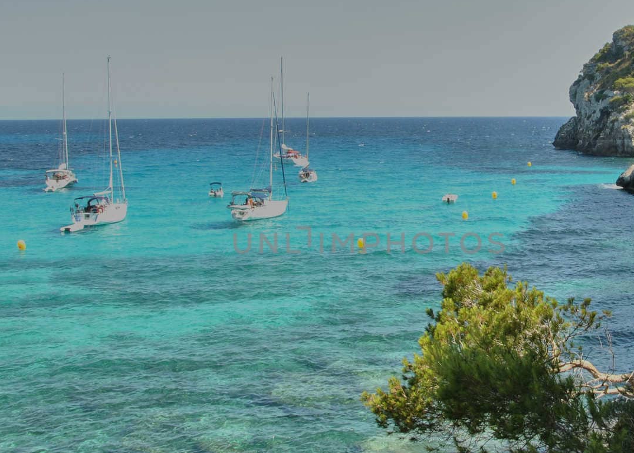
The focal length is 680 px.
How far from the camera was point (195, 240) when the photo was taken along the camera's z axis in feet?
158

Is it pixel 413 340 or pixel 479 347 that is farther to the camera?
pixel 413 340

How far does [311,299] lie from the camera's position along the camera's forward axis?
107 feet

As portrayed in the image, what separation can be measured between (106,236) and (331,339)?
28695mm

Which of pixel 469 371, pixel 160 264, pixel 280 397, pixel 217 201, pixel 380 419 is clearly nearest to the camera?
pixel 469 371

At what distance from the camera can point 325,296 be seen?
33151 mm

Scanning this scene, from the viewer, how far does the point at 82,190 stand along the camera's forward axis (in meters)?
78.5

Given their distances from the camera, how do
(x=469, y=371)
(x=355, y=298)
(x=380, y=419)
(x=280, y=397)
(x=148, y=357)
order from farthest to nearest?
(x=355, y=298)
(x=148, y=357)
(x=280, y=397)
(x=380, y=419)
(x=469, y=371)

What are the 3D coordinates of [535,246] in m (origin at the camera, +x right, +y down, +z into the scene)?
(13.97, 1.27, 42.31)

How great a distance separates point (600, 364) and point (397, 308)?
10.5m

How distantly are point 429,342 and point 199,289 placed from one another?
25003 mm

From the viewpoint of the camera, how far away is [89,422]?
20550mm

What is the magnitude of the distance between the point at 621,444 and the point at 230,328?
20.9 m

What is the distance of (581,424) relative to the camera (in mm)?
10266

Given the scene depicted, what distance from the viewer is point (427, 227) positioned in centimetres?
5056

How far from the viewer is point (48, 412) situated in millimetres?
21434

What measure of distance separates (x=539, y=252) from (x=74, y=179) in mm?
58704

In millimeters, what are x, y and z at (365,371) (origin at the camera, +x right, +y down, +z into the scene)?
(1711, 5035, 23307)

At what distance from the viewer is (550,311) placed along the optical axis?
437 inches

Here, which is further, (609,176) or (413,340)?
(609,176)

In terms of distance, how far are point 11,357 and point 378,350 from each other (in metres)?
13.9

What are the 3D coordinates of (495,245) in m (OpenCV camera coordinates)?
(11.62, 1.22, 43.30)

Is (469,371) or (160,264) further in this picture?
(160,264)
